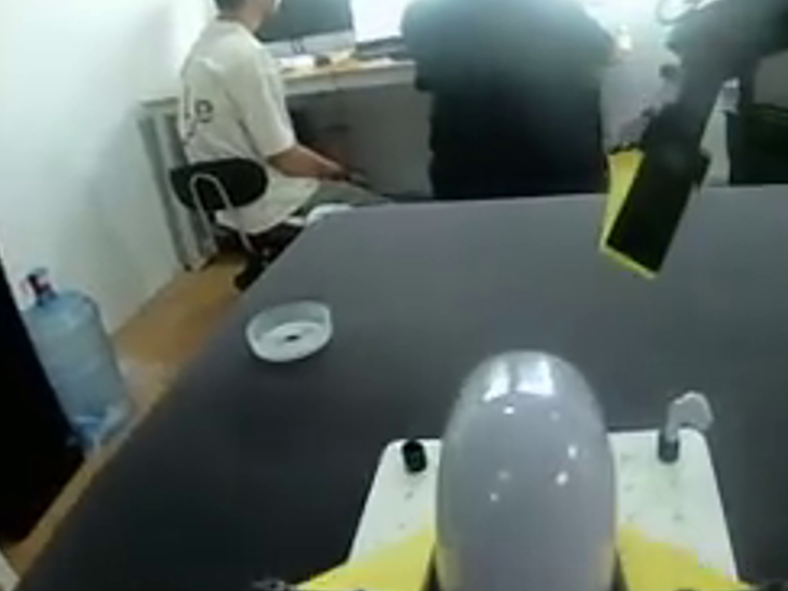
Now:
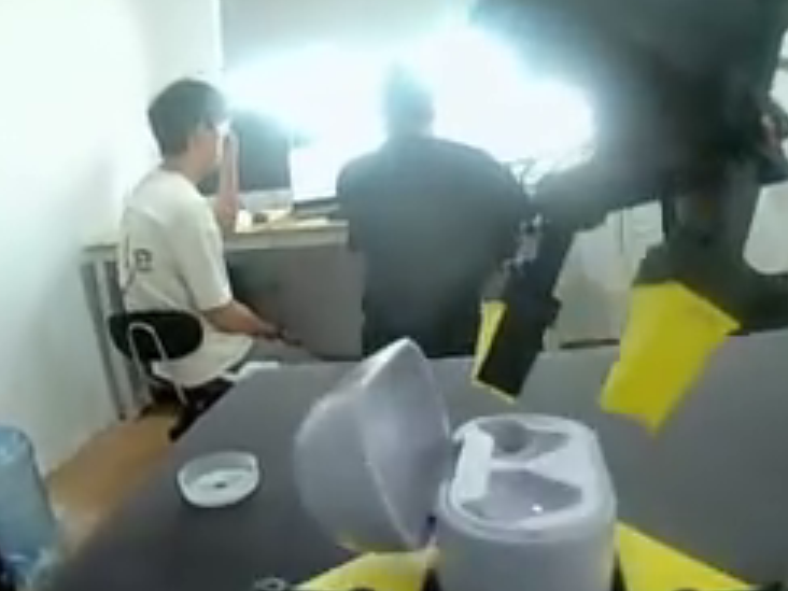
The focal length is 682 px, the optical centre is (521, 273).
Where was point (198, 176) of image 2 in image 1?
[256, 24]
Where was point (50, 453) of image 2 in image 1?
[115, 311]
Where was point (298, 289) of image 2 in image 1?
[365, 129]
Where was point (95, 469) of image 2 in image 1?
[161, 323]
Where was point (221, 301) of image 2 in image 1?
[285, 146]
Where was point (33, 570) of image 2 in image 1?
[101, 430]
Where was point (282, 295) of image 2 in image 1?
[349, 136]
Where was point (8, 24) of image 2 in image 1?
out of view
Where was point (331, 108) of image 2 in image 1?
out of view
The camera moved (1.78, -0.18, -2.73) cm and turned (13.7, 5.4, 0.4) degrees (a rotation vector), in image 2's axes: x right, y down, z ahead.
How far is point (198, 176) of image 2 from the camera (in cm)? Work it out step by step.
In image 1: (256, 24)
Lens distortion: too large to triangulate
Depth by eye ≈ 167.0 cm
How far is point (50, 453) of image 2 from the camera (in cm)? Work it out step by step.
In image 1: (115, 311)
Lens distortion: too large to triangulate
Depth by eye ≈ 184.4 cm
